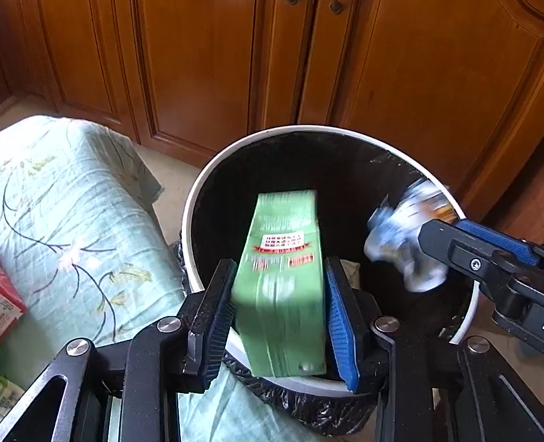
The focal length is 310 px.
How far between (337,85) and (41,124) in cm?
46.3

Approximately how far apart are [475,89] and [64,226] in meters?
0.557

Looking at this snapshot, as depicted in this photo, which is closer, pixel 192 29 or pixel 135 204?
pixel 135 204

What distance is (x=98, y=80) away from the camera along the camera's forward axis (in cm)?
71.3

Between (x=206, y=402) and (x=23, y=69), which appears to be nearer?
(x=206, y=402)

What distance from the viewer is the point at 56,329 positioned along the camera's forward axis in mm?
157

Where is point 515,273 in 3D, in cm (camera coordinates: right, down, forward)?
(8.7, 2.1, 8.7)

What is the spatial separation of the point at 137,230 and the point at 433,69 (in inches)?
18.26

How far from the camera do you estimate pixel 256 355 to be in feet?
0.382

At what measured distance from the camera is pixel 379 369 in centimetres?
6.9

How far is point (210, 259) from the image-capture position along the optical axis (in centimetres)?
18.9

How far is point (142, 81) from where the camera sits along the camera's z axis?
658 mm

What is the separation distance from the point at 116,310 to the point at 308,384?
0.120 meters

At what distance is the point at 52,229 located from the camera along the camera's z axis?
0.649ft

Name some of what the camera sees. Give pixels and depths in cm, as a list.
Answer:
- green drink carton [286, 229]: 13.3 cm
- green floral cloth [63, 209]: 20.7 cm
- white-rimmed trash bin [191, 209]: 18.0 cm

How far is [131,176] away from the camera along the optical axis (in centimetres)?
30.9

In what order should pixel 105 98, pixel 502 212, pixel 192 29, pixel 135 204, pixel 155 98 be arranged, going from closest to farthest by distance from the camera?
pixel 135 204 → pixel 192 29 → pixel 502 212 → pixel 155 98 → pixel 105 98

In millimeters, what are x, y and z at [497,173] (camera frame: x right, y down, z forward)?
(422, -77, 474)
